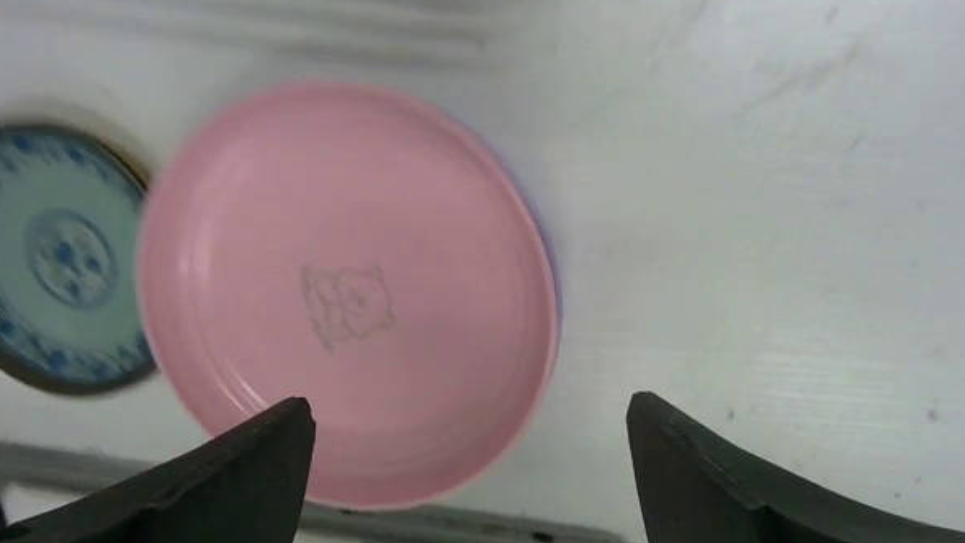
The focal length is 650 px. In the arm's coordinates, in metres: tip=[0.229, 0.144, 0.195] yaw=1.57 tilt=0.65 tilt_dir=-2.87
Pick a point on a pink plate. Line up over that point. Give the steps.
Pink plate: at (350, 295)
Spot straight below the gripper: (551, 282)
Offset right in the picture ≈ -0.103 m
Offset up in the picture ≈ -0.010 m
Picture right, in the arm's axes = (cos(yaw), sin(yaw)) = (cos(1.57), sin(1.57)) = (0.001, 1.000)
Picture up, in the arm's axes = (-sin(yaw), cos(yaw)) = (-1.000, 0.001)
Move = offset right × picture right + offset up × picture up = -0.103 × (0.001, 1.000) + (-0.010) × (-1.000, 0.001) = (0.010, -0.103) m
New position = tip + move = (0.229, 0.144) + (0.010, -0.103) = (0.239, 0.041) m
Length of the move = √(0.010² + (-0.103)²) = 0.103 m
Lined up before the move (within 0.02 m)? 0.103 ≥ 0.02, so no
